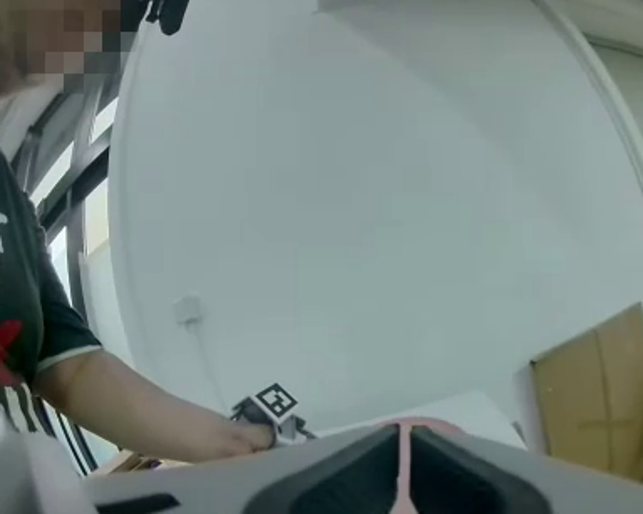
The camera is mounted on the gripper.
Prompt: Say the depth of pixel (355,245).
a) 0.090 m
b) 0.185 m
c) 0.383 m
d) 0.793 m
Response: d) 0.793 m

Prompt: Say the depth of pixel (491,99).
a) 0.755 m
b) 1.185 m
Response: a) 0.755 m

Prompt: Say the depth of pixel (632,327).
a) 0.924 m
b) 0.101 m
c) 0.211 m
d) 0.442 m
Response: d) 0.442 m

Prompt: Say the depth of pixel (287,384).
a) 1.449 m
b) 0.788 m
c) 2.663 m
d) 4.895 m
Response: b) 0.788 m

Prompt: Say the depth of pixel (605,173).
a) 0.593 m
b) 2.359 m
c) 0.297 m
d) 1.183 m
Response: a) 0.593 m

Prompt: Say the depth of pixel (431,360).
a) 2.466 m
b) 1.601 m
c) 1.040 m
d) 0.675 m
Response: d) 0.675 m

